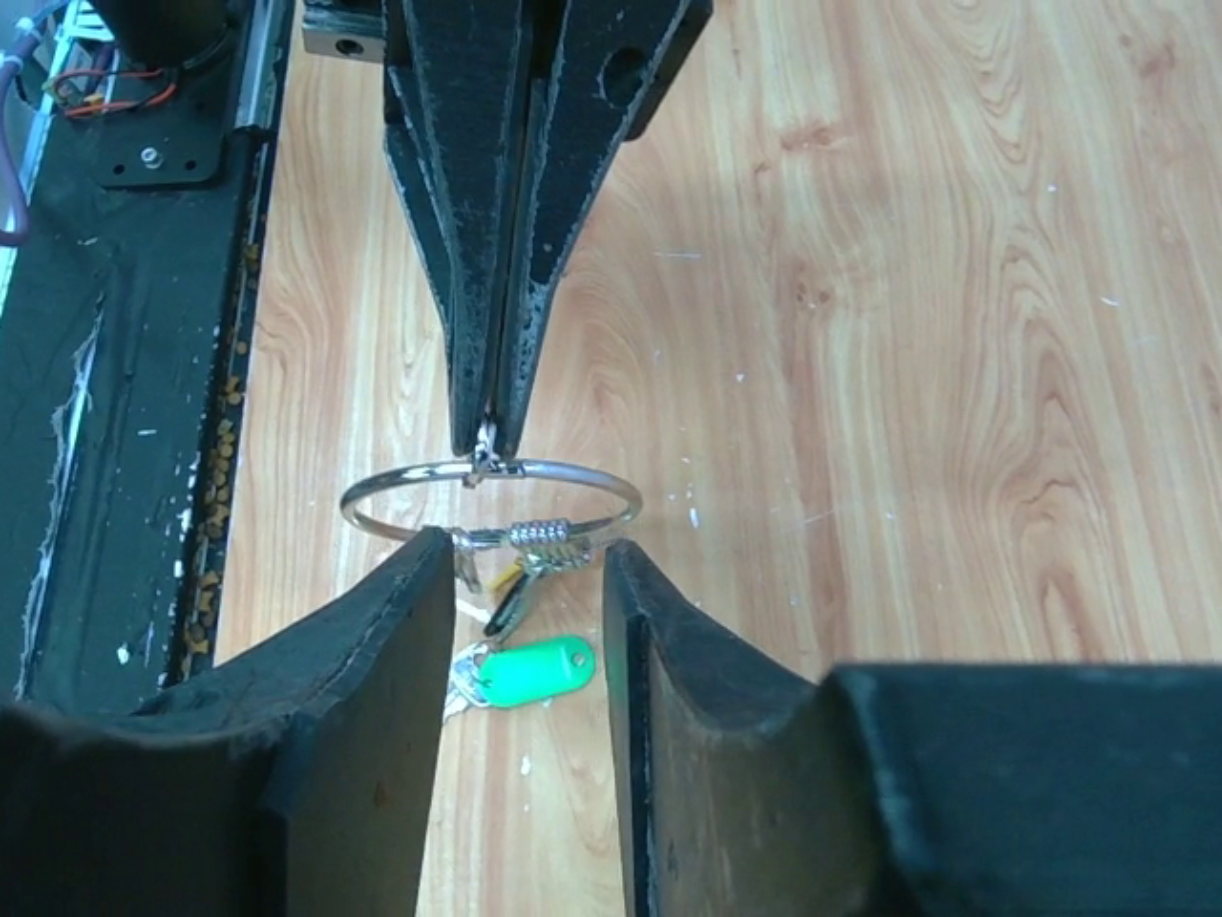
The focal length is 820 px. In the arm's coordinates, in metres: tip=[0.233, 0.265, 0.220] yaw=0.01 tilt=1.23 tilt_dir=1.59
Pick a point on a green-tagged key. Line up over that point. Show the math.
Green-tagged key: pixel (541, 669)
Spot straight below the gripper: (564, 665)
Gap right in the image: about -0.009 m
Gap up in the image: about -0.002 m
Image right, in the arm's axes = (cos(yaw), sin(yaw)) = (cos(0.01), sin(0.01)) = (1.000, 0.010)
Image up, in the arm's axes = (-sin(yaw), cos(yaw)) = (-0.010, 1.000)
Move = gap right * image right + gap up * image up = -0.009 * (1.000, 0.010) + (-0.002) * (-0.010, 1.000) = (-0.009, -0.002) m
Goal = tip + move = (0.233, 0.265) + (-0.009, -0.002) = (0.224, 0.263) m
Distance to move = sqrt((-0.009)^2 + (-0.002)^2) = 0.009 m
Already lined up (within 0.02 m)? 0.009 < 0.02, so yes
